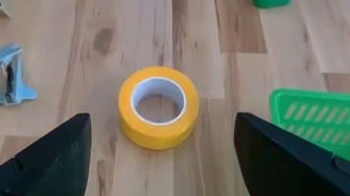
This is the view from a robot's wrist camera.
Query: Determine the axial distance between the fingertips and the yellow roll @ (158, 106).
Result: Close to 158 millimetres.
